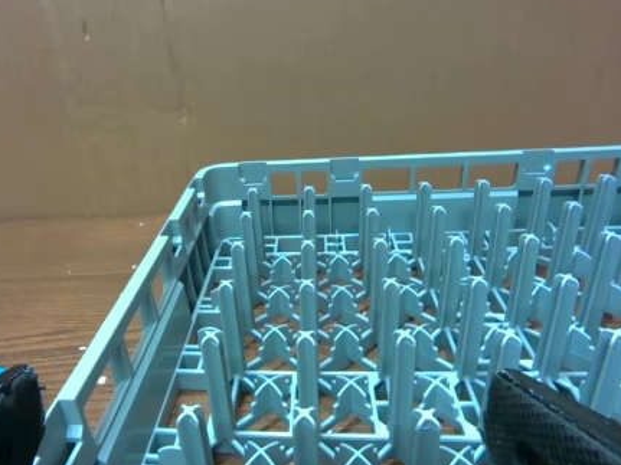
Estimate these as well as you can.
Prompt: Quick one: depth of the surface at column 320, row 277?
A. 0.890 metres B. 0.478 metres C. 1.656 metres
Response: B

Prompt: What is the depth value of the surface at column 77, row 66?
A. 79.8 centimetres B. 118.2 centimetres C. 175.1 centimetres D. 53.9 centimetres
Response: D

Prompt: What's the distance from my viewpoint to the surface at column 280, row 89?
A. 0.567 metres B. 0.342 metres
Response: A

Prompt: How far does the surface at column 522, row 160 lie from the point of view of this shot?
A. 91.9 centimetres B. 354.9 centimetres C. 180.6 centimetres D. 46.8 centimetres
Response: D

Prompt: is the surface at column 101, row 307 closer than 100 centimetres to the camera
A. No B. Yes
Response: B

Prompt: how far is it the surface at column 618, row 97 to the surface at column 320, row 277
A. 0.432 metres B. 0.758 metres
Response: A

